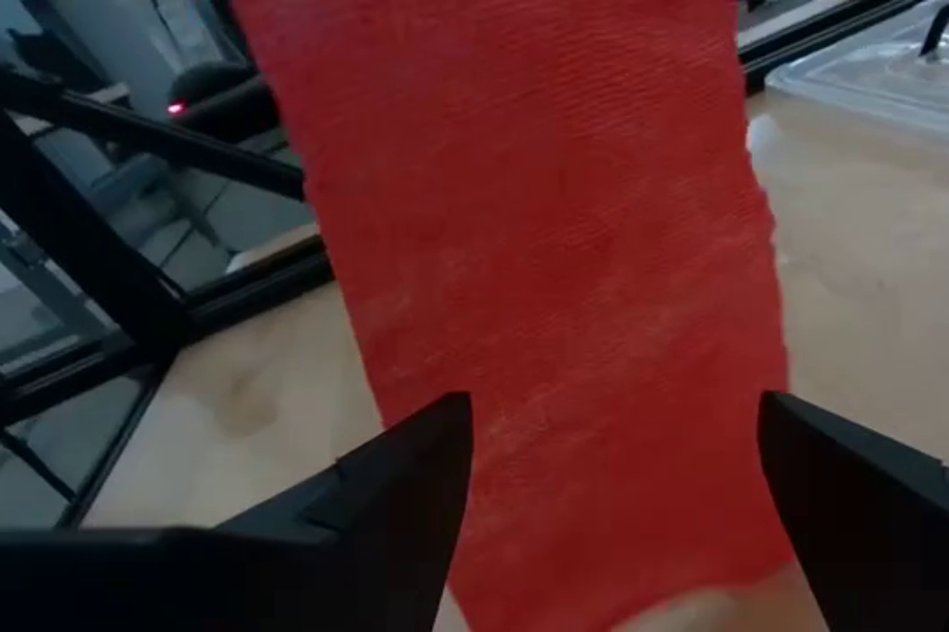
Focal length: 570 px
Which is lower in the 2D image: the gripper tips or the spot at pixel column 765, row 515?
the spot at pixel column 765, row 515
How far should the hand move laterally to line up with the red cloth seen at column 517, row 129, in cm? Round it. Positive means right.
-2
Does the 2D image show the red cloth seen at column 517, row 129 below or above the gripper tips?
above
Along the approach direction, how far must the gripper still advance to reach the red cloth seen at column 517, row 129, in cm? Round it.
4
